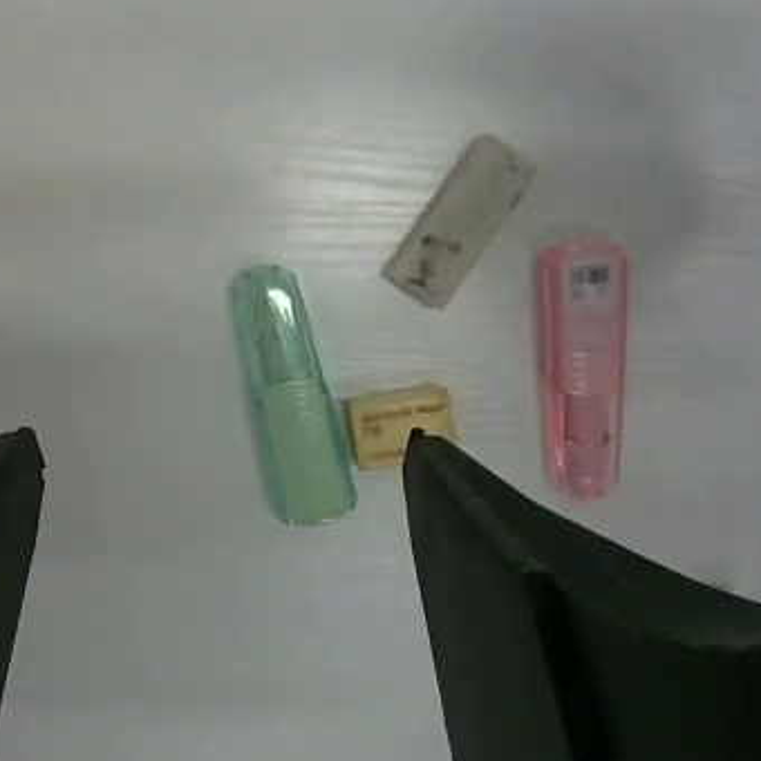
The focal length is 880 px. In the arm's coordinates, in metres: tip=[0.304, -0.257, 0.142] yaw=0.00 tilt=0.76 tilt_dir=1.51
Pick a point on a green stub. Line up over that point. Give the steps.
Green stub: pixel (289, 397)
Going straight down, the gripper lands at: (211, 353)
Gap right in the picture ≈ 0.024 m
Gap up in the picture ≈ -0.013 m
Picture right, in the arm's axes = (cos(yaw), sin(yaw)) = (cos(0.00), sin(0.00)) = (1.000, 0.000)
Picture up, in the arm's axes = (-sin(yaw), cos(yaw)) = (0.000, 1.000)
Move = gap right * picture right + gap up * picture up = 0.024 * (1.000, 0.000) + (-0.013) * (0.000, 1.000) = (0.024, -0.013) m
New position = tip + move = (0.304, -0.257) + (0.024, -0.013) = (0.328, -0.270) m
Length of the move = sqrt(0.024^2 + (-0.013)^2) = 0.027 m
Lined up before the move (within 0.02 m)? 0.027 >= 0.02, so no
